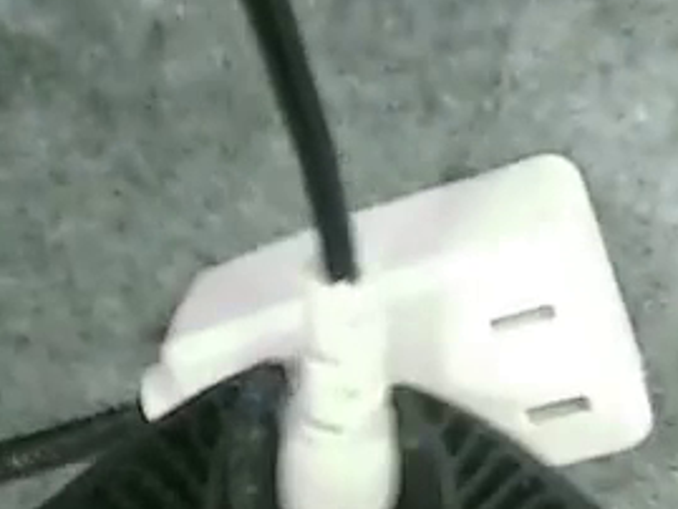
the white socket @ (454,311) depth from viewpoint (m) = 0.119
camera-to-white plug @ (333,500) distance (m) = 0.115
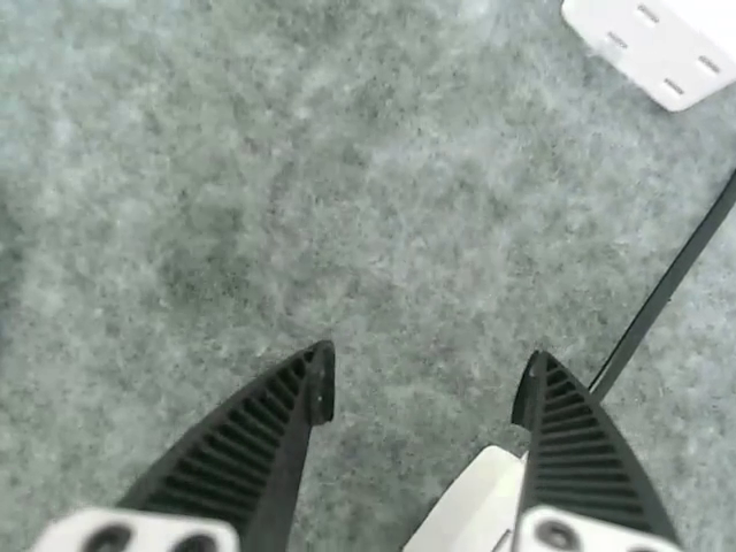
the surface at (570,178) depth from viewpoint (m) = 0.153
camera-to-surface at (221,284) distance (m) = 0.130
